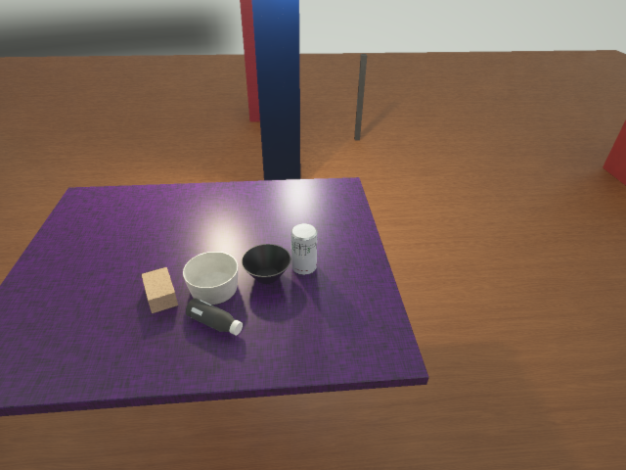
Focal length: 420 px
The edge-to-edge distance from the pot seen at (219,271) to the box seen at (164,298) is 1 inch.
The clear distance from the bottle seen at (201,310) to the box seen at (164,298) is 2 inches.
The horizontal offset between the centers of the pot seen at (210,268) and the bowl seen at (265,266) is 5 inches.
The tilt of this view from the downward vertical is 52 degrees.
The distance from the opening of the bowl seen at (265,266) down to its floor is 2 inches.
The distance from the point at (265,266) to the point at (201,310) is 9 inches.
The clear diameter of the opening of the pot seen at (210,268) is 5 inches.
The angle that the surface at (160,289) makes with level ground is 0 degrees.
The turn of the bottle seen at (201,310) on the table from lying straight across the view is 28 degrees.
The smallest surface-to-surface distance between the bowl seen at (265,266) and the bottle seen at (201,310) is 4 inches.
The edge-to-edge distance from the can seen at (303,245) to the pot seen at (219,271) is 6 inches.
